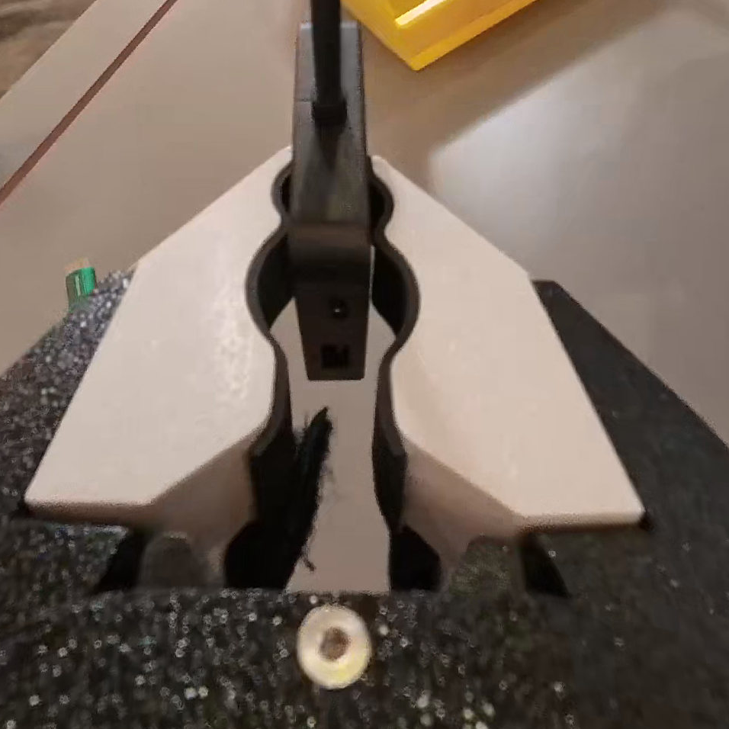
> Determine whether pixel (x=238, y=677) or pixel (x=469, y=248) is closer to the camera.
pixel (x=238, y=677)
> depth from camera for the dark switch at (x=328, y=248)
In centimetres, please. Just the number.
9
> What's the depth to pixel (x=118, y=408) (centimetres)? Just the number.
8
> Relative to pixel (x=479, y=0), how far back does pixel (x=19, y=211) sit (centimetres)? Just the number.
14
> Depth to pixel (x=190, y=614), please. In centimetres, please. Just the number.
6
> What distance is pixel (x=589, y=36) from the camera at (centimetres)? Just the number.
37
